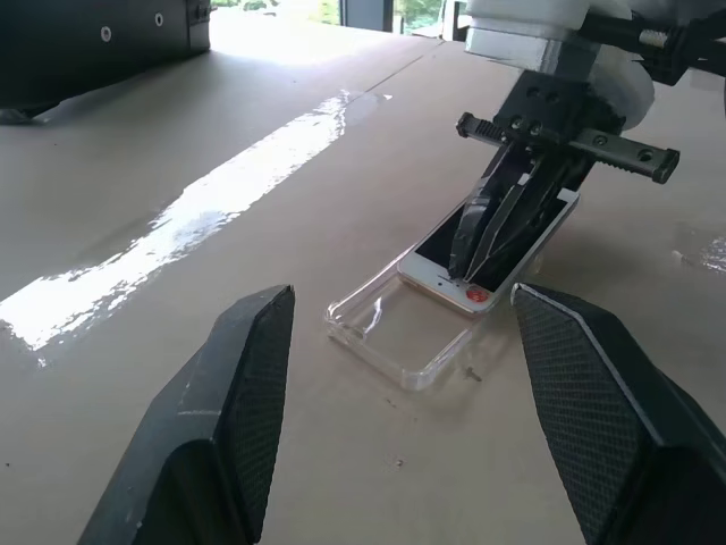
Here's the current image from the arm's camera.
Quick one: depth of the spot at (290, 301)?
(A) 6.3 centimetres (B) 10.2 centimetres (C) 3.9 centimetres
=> (B) 10.2 centimetres
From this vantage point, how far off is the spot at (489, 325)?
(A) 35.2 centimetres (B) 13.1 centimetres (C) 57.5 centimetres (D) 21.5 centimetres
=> (D) 21.5 centimetres
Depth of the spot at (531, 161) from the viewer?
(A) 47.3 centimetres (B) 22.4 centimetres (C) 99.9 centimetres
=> (B) 22.4 centimetres
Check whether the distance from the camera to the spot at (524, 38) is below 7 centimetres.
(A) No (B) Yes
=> (A) No
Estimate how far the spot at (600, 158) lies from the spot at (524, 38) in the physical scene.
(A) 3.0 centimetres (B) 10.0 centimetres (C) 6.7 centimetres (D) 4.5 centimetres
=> (C) 6.7 centimetres
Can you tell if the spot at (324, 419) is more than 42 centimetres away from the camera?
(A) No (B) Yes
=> (A) No
